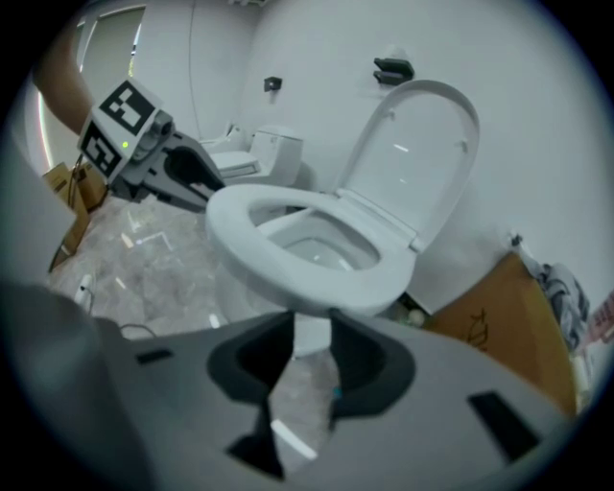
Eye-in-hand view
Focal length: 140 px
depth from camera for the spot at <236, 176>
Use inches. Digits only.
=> 26.7
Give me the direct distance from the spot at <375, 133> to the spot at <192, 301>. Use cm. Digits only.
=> 103.9
